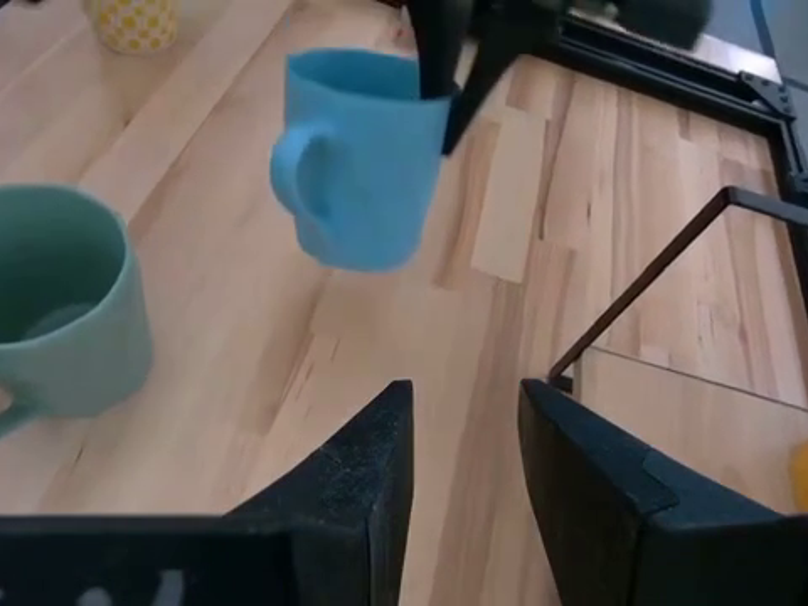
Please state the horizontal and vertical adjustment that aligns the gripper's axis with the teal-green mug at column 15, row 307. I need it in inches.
left: 9in; down: 2in
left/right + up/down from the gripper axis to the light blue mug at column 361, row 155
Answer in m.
left: 0.04m; up: 0.03m
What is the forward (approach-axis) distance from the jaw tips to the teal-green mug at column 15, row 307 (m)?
0.17m
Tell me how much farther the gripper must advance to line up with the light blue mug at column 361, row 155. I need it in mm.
170mm
